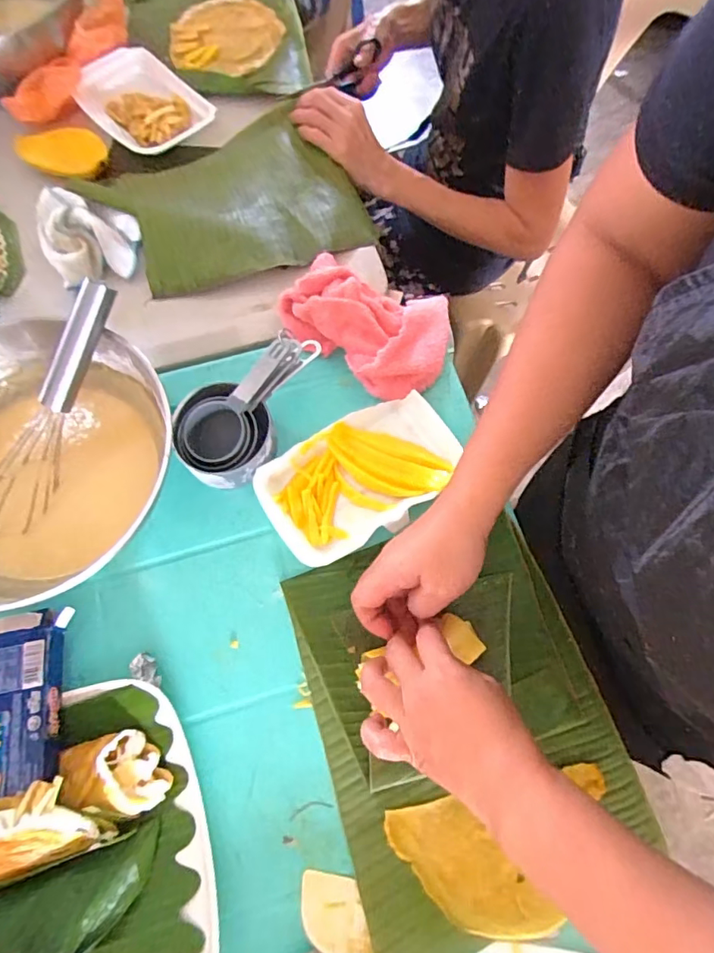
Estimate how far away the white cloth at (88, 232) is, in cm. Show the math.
Opposite edges: (38, 238), (142, 238)
True size ~ 11.1 cm
Size in pixels = 142 - 38 = 104 px
Focal length ~ 520 px
Depth = focal length * true size / size in pixels = 520 * 11.1 / 104 = 55.5 cm
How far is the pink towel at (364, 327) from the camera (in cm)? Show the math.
Opposite edges: (279, 298), (444, 361)
True size ~ 17.7 cm
Size in pixels = sqrt((444 - 279)**2 + (361 - 298)**2) = 177 px
Depth = focal length * true size / size in pixels = 520 * 17.7 / 177 = 52.0 cm
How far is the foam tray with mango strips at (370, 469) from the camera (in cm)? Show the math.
Opposite edges: (273, 528), (442, 420)
True size ~ 18.7 cm
Size in pixels = sqrt((442 - 273)**2 + (528 - 420)**2) = 201 px
Depth = focal length * true size / size in pixels = 520 * 18.7 / 201 = 48.4 cm
